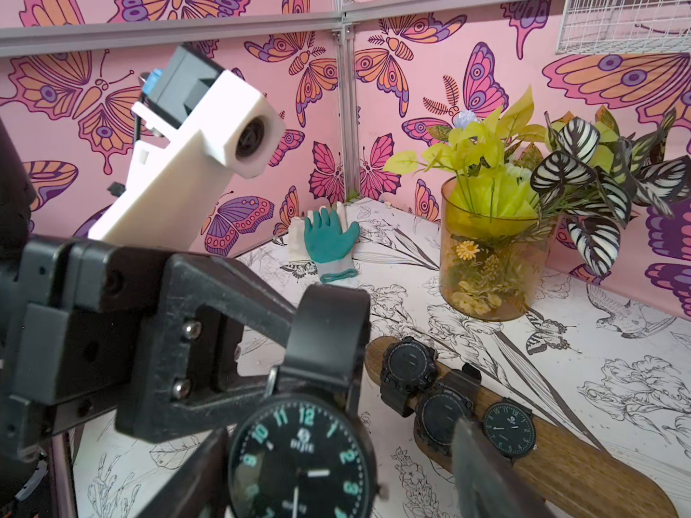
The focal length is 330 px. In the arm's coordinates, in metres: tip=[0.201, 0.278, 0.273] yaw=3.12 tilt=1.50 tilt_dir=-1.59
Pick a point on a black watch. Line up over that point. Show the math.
Black watch: pixel (303, 470)
Going straight down, the gripper lands at: (343, 444)
Offset right in the image ~ -0.008 m
Offset up in the image ~ -0.015 m
Image right, in the arm's axes = (cos(yaw), sin(yaw)) = (cos(3.12), sin(3.12)) = (-1.000, 0.022)
Image up, in the arm's axes = (-sin(yaw), cos(yaw)) = (-0.022, -1.000)
Move = offset right * image right + offset up * image up = -0.008 * (-1.000, 0.022) + (-0.015) * (-0.022, -1.000) = (0.008, 0.015) m
Target = tip + move = (0.201, 0.278) + (0.008, 0.015) = (0.209, 0.293) m
Length of the move = sqrt(0.008**2 + 0.015**2) = 0.017 m
Lined up before the move (within 0.02 m)? 0.017 < 0.02, so yes
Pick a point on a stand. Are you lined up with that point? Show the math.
Stand: pixel (589, 475)
Going straight down, the gripper lands at: (343, 444)
Offset right in the image ~ 0.169 m
Offset up in the image ~ 0.079 m (measured parallel to the ground, though from here the point appears below the landing spot)
Image right, in the arm's axes = (cos(yaw), sin(yaw)) = (cos(3.12), sin(3.12)) = (-1.000, 0.022)
Image up, in the arm's axes = (-sin(yaw), cos(yaw)) = (-0.022, -1.000)
Move = offset right * image right + offset up * image up = 0.169 * (-1.000, 0.022) + 0.079 * (-0.022, -1.000) = (-0.171, -0.075) m
Target = tip + move = (0.201, 0.278) + (-0.171, -0.075) = (0.030, 0.203) m
Length of the move = sqrt((-0.171)**2 + (-0.075)**2) = 0.187 m
Lined up (within 0.02 m)? 0.187 >= 0.02, so no
